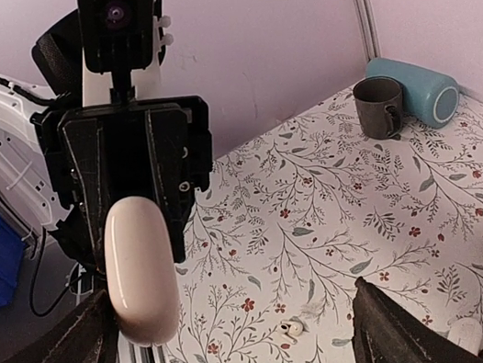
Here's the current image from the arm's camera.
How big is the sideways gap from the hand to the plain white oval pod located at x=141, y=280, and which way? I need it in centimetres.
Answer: Best guess: 2.8cm to the left.
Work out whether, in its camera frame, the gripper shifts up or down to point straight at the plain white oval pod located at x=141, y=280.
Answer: The gripper should go up.
